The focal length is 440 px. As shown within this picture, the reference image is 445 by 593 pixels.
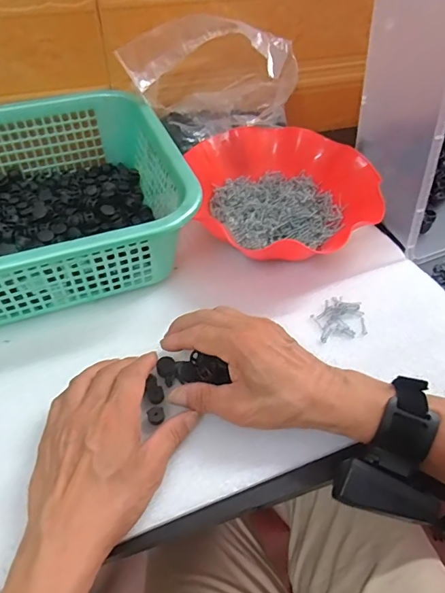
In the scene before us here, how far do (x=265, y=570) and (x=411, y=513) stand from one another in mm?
243

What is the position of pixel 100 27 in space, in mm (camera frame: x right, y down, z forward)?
(-142, -313, 510)

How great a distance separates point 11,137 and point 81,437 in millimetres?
416

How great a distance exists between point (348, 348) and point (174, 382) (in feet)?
0.54

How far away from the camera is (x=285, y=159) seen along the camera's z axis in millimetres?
568

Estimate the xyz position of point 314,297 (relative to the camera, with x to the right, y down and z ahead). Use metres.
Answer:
(0.096, 0.001, 0.459)

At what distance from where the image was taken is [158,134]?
474 mm

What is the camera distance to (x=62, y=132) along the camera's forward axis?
1.834ft

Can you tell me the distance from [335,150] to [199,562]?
0.50 m

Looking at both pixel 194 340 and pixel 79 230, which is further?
pixel 79 230

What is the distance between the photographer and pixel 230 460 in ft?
1.14

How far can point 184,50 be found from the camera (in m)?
0.51

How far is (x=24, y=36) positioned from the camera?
0.49 m

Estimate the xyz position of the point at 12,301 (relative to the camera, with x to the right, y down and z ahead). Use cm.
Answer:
(-18.9, 0.5, 39.4)

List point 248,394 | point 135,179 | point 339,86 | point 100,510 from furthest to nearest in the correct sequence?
point 339,86 → point 135,179 → point 248,394 → point 100,510

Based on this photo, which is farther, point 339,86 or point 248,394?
point 339,86

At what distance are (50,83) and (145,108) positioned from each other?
133mm

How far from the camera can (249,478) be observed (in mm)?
338

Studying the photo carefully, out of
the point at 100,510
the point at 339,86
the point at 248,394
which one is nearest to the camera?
the point at 100,510

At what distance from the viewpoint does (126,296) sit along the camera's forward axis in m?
0.44

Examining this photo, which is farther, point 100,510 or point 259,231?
point 259,231

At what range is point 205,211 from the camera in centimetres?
51.9

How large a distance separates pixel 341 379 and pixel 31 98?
50.2 centimetres
